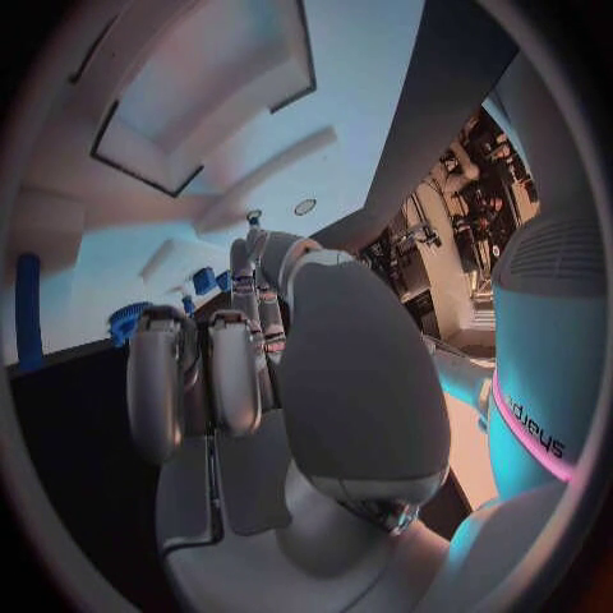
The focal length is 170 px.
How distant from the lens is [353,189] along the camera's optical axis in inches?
6.73

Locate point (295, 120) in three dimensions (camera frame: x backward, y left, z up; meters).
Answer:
(-0.069, 0.003, 0.077)

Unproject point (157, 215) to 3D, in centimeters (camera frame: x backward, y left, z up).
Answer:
(-7.5, 8.6, 4.3)

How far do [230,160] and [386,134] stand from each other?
11.9 centimetres

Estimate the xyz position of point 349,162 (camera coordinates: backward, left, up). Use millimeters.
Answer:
(-122, -40, 97)

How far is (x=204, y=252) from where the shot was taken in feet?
0.449

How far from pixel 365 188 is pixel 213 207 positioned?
0.170 m

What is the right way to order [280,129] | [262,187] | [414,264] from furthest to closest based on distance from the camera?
1. [414,264]
2. [262,187]
3. [280,129]

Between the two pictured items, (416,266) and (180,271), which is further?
(416,266)

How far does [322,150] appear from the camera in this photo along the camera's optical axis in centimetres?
9.6

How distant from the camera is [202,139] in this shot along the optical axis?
0.044 metres

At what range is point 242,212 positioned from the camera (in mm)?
115

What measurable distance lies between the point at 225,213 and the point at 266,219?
40 millimetres

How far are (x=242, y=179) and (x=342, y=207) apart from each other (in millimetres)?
153

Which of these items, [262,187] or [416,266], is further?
[416,266]

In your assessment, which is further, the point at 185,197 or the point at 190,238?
the point at 190,238

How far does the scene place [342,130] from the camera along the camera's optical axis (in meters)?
0.087

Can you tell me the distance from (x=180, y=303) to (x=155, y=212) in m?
0.169

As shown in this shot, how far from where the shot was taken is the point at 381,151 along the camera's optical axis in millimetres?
121

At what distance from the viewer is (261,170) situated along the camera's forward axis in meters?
0.089

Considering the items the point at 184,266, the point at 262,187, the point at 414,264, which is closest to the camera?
the point at 262,187

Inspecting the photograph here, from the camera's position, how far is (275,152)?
0.270 ft

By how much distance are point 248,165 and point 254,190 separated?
19mm
